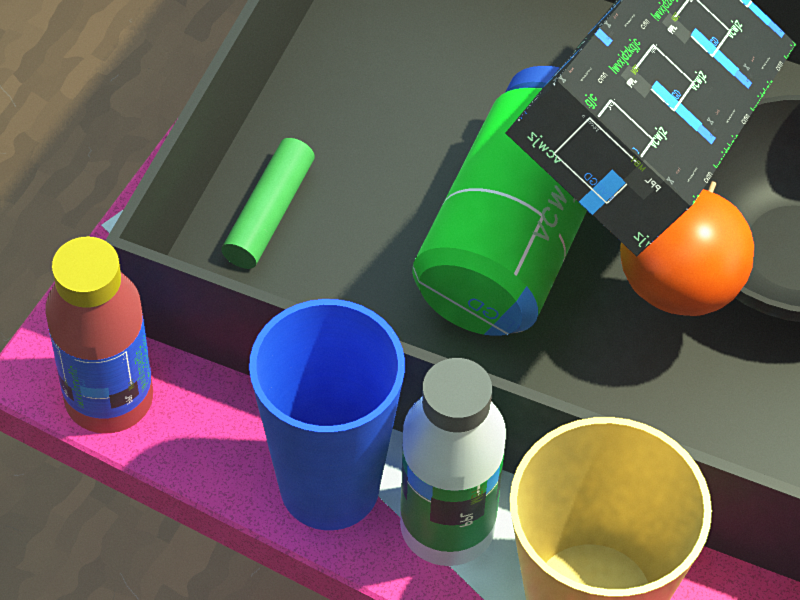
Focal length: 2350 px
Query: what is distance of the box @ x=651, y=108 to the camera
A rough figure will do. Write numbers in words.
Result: One thousand fifty-seven millimetres.
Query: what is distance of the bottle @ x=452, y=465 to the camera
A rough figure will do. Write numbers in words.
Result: One thousand thirty-three millimetres.
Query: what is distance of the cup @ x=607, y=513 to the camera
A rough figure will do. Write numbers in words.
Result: One thousand ninety-four millimetres.
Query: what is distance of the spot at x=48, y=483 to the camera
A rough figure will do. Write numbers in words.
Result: One thousand eight hundred twenty-eight millimetres.
